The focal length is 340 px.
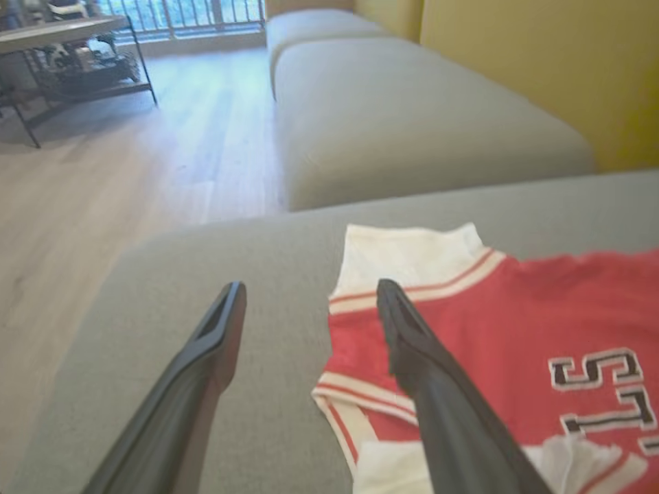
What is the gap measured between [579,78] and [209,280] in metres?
0.835

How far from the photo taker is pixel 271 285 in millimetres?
317

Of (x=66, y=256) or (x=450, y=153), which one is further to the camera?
(x=66, y=256)

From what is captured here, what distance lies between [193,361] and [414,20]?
5.802 ft

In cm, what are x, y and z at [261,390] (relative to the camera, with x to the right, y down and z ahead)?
(-4.9, 10.3, 23.4)

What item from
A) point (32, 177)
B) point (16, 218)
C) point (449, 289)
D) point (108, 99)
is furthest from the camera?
point (108, 99)

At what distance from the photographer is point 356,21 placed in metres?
1.808

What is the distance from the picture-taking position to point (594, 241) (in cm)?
34.3

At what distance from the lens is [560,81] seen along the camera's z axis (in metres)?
0.759

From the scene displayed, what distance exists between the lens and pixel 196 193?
1212 millimetres

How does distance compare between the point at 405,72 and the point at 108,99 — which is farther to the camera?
the point at 108,99

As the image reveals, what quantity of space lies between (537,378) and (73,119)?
245.7 centimetres

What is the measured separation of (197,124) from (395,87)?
4.120 feet

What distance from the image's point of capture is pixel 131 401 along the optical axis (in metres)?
0.233

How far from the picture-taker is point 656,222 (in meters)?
0.368

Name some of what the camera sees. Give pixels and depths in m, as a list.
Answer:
- dark-framed table (42,35): 1.398 m

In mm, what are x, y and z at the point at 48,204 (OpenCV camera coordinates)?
(-1045, -162, 1173)

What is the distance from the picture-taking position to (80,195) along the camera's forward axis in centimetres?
121.5
